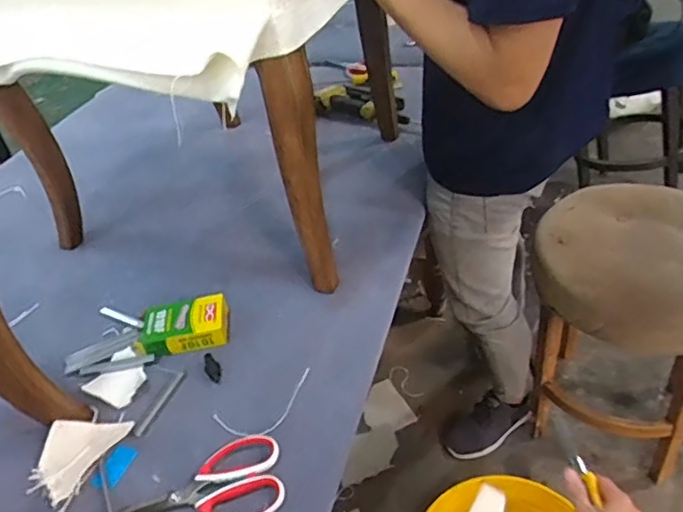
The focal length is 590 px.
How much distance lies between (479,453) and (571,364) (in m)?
0.425

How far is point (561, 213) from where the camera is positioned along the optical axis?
1.241 m

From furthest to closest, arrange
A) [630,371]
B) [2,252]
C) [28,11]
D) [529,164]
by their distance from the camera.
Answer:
1. [630,371]
2. [2,252]
3. [529,164]
4. [28,11]

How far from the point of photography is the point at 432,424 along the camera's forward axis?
5.176 feet

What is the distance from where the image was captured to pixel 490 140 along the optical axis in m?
0.912

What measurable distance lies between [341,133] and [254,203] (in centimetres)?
28.0

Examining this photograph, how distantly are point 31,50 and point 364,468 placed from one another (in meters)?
1.183

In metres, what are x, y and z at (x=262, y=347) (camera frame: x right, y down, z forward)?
(-0.109, 0.128, 0.832)

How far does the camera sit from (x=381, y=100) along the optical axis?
1.190 metres

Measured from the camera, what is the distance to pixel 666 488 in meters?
1.333

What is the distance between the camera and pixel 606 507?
65.5 centimetres

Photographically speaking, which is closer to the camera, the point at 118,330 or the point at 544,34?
the point at 544,34

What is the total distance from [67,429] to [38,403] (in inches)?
2.09

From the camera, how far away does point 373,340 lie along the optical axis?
2.688 feet

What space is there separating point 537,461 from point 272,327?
0.898m

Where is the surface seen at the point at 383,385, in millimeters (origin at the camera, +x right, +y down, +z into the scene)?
(125, 379, 1718)

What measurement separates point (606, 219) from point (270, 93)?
2.771 feet

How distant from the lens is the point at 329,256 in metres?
0.877

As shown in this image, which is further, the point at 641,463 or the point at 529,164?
the point at 641,463

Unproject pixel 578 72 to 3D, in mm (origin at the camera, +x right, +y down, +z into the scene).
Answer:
(367, -285, 892)

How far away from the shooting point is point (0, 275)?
104.9cm

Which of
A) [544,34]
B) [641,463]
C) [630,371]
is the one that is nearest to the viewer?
[544,34]

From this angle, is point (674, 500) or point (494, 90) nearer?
point (494, 90)
